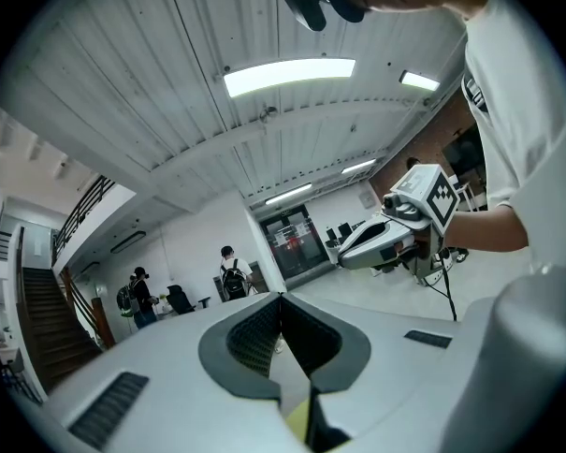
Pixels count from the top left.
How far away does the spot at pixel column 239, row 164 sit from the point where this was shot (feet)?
7.1 feet

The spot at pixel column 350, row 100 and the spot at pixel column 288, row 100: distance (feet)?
3.5 feet

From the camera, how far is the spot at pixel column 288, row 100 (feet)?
4.4 feet

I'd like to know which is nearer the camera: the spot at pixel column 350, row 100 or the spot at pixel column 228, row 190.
the spot at pixel column 350, row 100

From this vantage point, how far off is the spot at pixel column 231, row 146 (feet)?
5.0 feet

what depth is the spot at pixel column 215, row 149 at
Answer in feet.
4.8 feet

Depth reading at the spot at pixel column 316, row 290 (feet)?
11.1 feet

